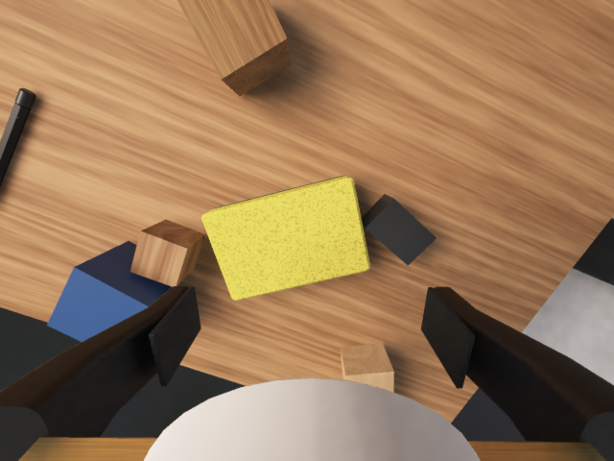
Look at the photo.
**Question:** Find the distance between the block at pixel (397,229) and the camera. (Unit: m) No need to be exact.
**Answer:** about 0.19 meters

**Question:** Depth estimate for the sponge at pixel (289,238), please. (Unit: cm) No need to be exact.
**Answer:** about 19 centimeters

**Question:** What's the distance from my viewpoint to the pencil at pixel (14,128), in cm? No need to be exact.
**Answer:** about 18 centimeters

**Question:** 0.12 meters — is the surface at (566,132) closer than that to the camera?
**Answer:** no

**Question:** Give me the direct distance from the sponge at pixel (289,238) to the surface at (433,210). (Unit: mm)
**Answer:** about 122 millimeters

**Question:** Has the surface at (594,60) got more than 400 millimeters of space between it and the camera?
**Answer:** no

